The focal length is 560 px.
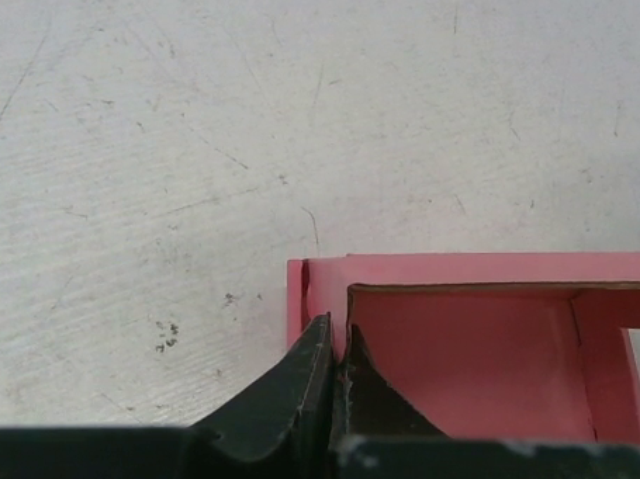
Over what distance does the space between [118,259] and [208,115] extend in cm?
7.5

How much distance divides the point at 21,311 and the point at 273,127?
124mm

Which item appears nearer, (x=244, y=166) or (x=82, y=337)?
(x=82, y=337)

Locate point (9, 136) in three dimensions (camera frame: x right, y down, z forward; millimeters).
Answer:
(-124, -41, 231)

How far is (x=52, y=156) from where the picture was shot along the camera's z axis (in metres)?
0.230

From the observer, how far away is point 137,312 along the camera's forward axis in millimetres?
209

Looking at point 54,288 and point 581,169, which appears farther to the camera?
point 581,169

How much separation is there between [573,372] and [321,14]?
0.676 feet

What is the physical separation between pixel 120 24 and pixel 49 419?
0.174 metres

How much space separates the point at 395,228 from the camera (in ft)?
0.781

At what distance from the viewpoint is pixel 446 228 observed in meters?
0.242

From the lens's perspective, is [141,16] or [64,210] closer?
[64,210]

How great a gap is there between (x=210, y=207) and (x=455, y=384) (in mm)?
121

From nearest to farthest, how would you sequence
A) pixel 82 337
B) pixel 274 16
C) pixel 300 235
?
pixel 82 337
pixel 300 235
pixel 274 16

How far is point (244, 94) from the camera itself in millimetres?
256

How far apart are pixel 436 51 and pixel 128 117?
153mm

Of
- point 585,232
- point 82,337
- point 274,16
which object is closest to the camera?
point 82,337

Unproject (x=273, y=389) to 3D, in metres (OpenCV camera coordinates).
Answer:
(-0.008, 0.026, 0.095)

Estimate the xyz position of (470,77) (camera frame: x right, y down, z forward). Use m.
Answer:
(0.076, -0.082, 0.280)

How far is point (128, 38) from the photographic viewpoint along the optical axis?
25.9cm

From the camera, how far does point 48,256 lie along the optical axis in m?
0.213

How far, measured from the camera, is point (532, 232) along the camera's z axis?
24.7cm

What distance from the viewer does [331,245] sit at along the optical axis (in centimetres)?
23.1
